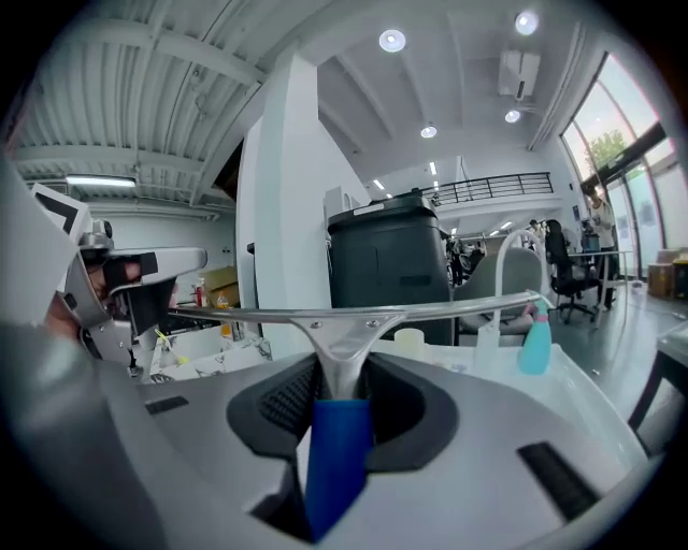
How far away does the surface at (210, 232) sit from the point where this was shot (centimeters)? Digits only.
296

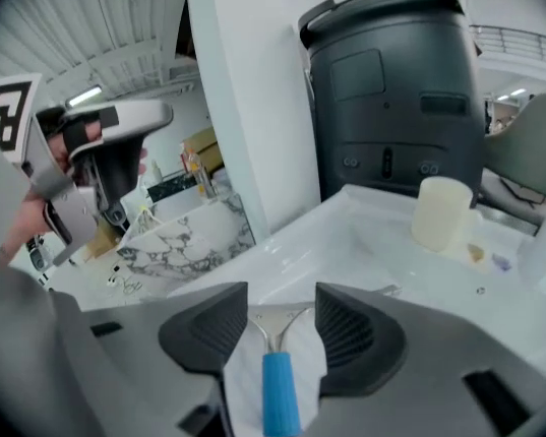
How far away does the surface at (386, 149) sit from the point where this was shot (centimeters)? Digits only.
33

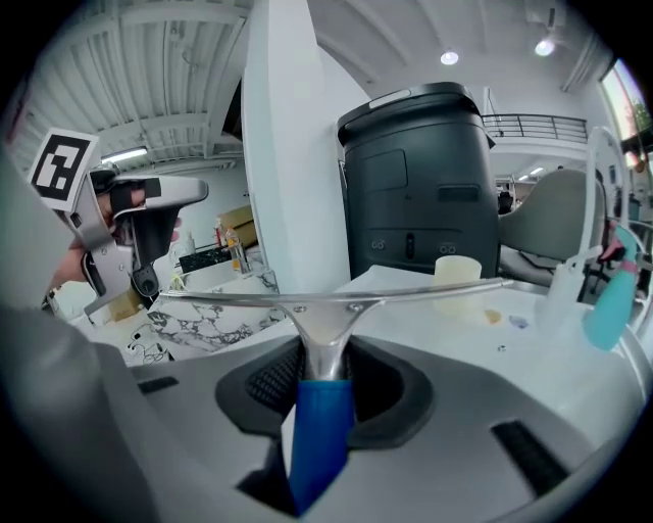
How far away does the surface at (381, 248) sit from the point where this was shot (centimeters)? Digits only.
53

